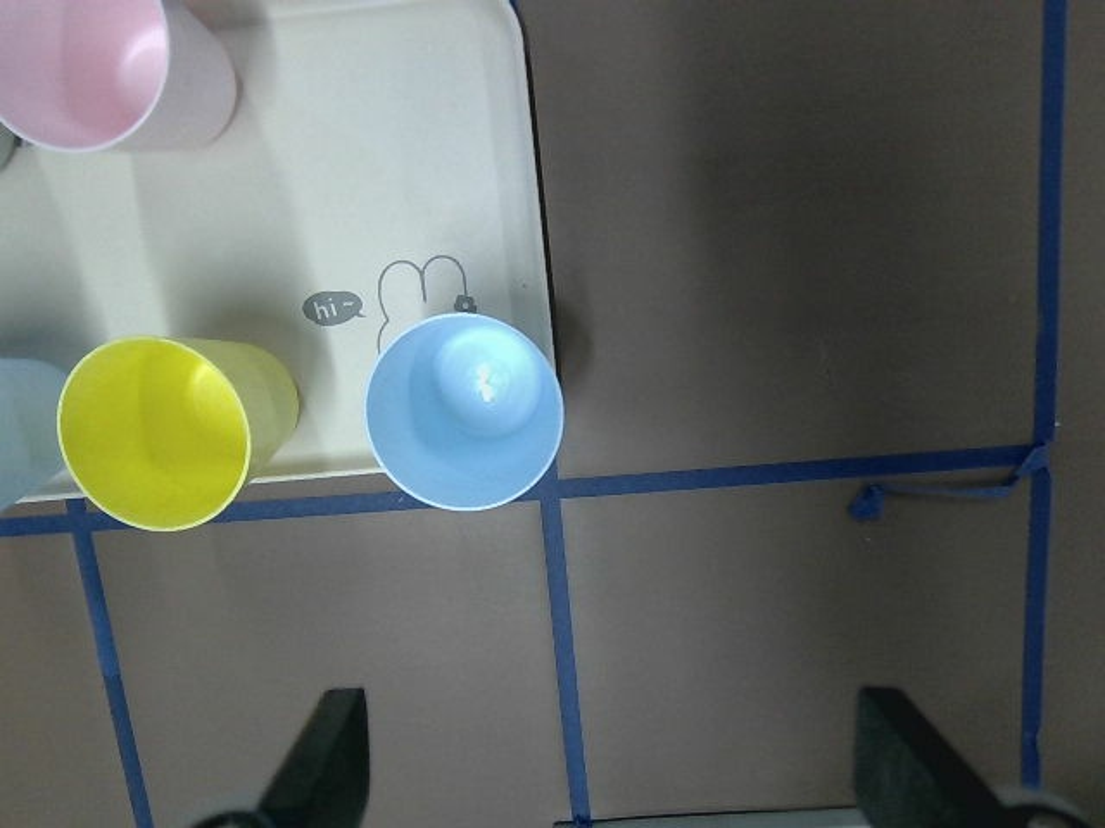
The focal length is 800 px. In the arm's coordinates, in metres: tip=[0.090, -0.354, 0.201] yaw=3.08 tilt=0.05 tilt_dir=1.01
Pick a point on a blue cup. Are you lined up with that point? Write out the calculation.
Blue cup: at (467, 404)
Going straight down, the gripper lands at: (597, 457)
Offset right in the image ~ -0.063 m
Offset up in the image ~ 0.028 m
Image right, in the arm's axes = (cos(yaw), sin(yaw)) = (cos(3.08), sin(3.08)) = (-0.998, 0.062)
Image up, in the arm's axes = (-sin(yaw), cos(yaw)) = (-0.062, -0.998)
Move = offset right * image right + offset up * image up = -0.063 * (-0.998, 0.062) + 0.028 * (-0.062, -0.998) = (0.061, -0.032) m
Target = tip + move = (0.090, -0.354) + (0.061, -0.032) = (0.151, -0.386) m
Distance to move = sqrt(0.061**2 + (-0.032)**2) = 0.069 m
Lined up (within 0.02 m)? 0.069 >= 0.02, so no
